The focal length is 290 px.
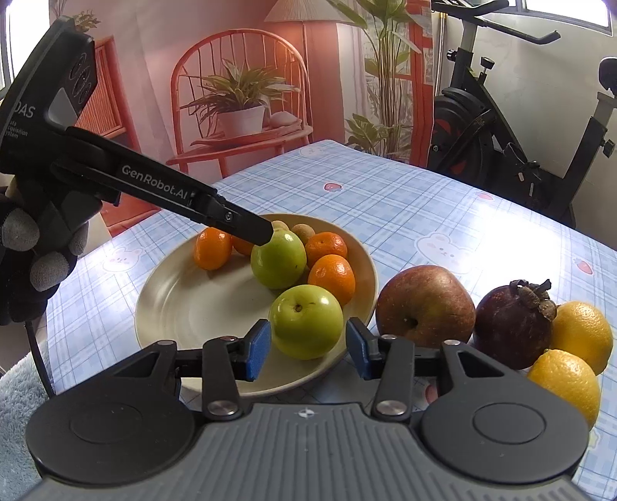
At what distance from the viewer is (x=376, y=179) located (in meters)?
0.401

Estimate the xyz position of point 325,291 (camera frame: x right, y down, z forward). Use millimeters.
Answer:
(11, 19, 149)

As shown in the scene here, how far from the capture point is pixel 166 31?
52.9cm

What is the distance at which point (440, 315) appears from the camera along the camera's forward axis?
142 millimetres

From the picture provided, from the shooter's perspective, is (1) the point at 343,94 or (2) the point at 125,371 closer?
(2) the point at 125,371

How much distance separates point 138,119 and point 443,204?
78.1 centimetres

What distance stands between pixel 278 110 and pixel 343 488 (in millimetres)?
889

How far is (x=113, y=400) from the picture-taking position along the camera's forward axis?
0.051 meters

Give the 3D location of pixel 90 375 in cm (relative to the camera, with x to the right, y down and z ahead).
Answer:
(-18.5, 10.3, 18.1)

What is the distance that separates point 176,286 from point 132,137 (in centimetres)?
67.0

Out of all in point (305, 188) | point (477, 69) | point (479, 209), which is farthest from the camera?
point (477, 69)

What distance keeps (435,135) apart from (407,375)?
124.6cm

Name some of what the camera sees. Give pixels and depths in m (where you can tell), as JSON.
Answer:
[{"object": "fluffy cloth", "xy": [19, 405]}, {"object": "red apple", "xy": [424, 305], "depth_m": 0.149}, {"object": "cream plate", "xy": [162, 305], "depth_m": 0.222}, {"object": "dark mangosteen", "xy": [513, 328], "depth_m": 0.134}]

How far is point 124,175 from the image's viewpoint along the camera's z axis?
9.8 cm

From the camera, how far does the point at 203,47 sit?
597mm

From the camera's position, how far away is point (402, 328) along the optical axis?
0.160m

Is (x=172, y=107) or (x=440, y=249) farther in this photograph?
(x=172, y=107)

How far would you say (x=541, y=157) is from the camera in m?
0.843
